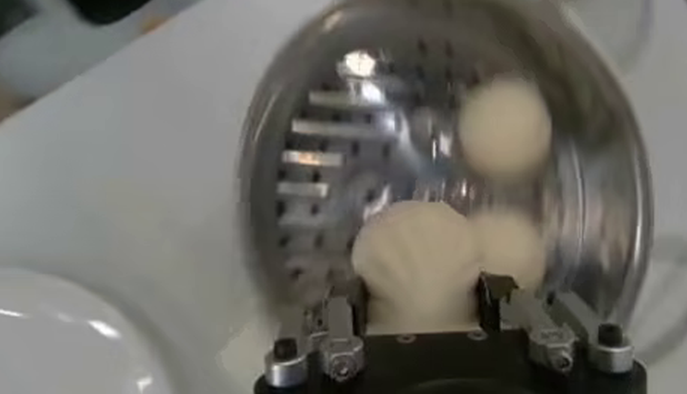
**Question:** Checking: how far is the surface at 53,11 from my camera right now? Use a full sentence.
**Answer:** Measured from the camera, the surface at 53,11 is 97.3 centimeters away.

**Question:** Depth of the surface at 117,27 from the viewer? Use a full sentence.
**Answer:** The surface at 117,27 has a depth from the camera of 99.5 centimeters.

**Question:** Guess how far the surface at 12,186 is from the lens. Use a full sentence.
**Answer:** From the viewpoint of this photo, the surface at 12,186 is 47.0 centimeters away.

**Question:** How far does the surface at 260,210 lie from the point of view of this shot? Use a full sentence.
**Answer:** From the viewpoint of this photo, the surface at 260,210 is 35.7 centimeters away.

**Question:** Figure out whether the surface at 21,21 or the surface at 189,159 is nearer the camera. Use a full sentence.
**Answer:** The nearer to the camera, of the surface at 189,159 and the surface at 21,21, is the surface at 189,159.

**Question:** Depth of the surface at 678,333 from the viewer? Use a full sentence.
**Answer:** Relative to the camera, the surface at 678,333 sits at a depth of 55.7 centimeters.

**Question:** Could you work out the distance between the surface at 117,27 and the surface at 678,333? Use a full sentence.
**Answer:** The real-world distance between the surface at 117,27 and the surface at 678,333 is approximately 106.2 centimeters.

